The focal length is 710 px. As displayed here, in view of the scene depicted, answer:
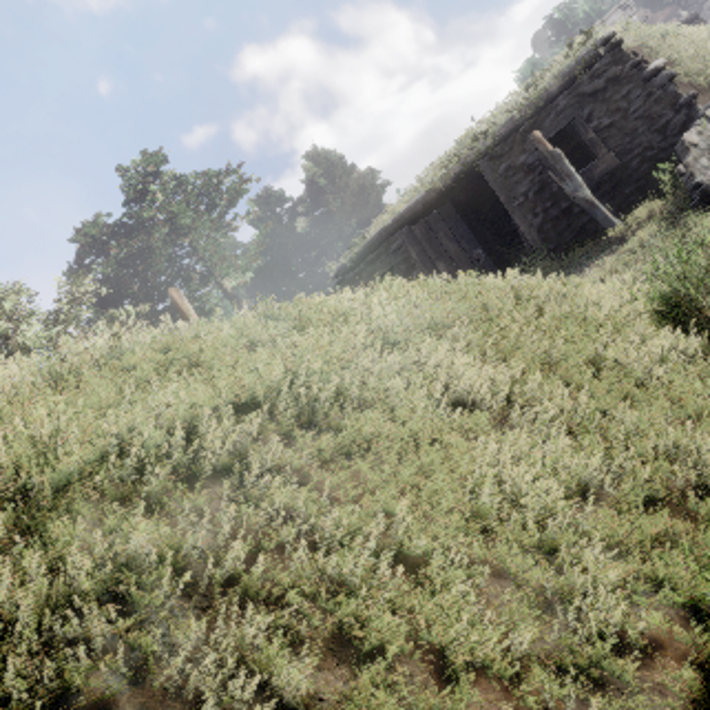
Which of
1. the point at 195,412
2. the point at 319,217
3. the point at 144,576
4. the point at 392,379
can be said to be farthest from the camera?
the point at 319,217

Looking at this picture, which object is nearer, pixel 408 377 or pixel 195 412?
pixel 195 412

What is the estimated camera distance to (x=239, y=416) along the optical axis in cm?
375

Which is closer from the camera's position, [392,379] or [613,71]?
[392,379]

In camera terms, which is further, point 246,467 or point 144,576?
point 246,467

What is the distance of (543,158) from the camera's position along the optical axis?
13.2 metres

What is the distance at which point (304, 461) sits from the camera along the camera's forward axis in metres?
3.52

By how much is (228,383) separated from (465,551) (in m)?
1.42

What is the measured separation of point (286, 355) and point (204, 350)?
469 millimetres

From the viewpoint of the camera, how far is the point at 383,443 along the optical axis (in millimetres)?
3811

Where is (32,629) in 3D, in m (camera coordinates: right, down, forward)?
(-1.07, 0.87, 2.53)

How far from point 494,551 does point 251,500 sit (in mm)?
1070

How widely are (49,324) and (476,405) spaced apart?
15.0 m

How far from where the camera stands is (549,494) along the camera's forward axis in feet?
12.2

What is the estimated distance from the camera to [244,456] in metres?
3.44

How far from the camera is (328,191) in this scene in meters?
55.2

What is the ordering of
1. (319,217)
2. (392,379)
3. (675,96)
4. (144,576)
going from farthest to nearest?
1. (319,217)
2. (675,96)
3. (392,379)
4. (144,576)

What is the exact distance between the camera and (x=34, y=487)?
3017 millimetres

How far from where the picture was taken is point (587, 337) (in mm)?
5245

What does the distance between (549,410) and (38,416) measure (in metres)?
2.81

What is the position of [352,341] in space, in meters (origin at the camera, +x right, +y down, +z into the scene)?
(-0.02, -0.10, 4.26)

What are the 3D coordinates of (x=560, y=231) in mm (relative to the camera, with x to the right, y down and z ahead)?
(3975, -2446, 13585)

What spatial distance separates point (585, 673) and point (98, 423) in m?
2.16
